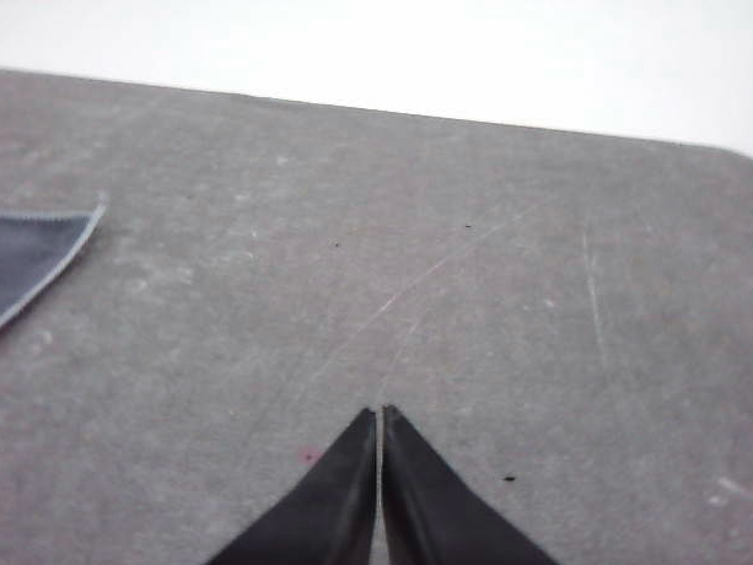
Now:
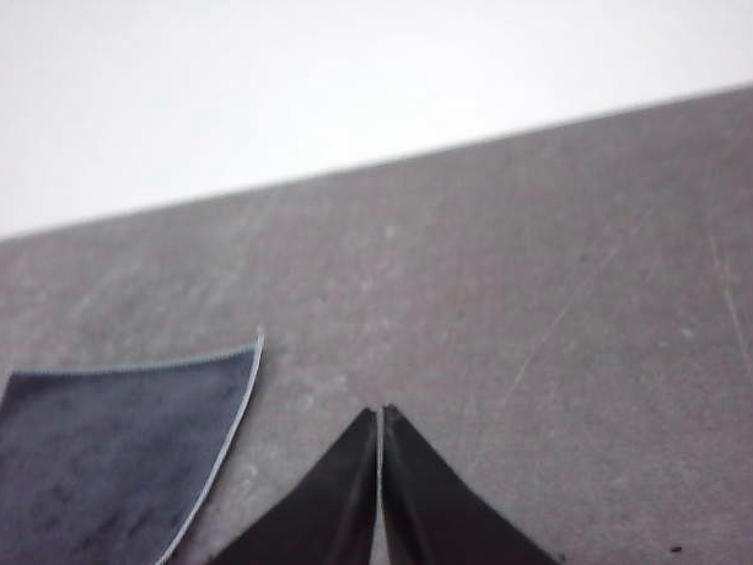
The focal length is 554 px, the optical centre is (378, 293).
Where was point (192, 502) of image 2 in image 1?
out of view
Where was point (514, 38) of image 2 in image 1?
[449, 20]
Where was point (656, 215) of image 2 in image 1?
[540, 209]
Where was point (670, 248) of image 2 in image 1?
[547, 236]
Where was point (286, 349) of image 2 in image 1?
[129, 232]
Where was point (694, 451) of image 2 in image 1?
[539, 398]
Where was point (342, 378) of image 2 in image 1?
[188, 272]
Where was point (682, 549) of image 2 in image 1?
[515, 479]
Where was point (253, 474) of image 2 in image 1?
[46, 341]
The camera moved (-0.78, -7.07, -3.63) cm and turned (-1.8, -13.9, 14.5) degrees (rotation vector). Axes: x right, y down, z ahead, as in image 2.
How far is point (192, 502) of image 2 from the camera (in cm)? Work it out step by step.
Match in image 1: out of view, so can't triangulate
Depth ≈ 36.0 cm
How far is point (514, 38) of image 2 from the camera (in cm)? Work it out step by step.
Match in image 1: (449, 20)
Lens distortion: small
With the camera's turn undone = (449, 20) rotated by (1.8, 13.9, -14.5) degrees = (514, -43)
Disparity in y = -43 - 38 = -81 px
Pixels from centre = -43 - 293 = -336 px
Depth = (focal length × move down - pixels from centre × move ahead) / disparity = (554 × (-7.07) - (-336) × (-3.63)) / (-81) = (-3916.78 - 1219.68) / (-81) = -5136.46 / (-81) = 63.4 cm
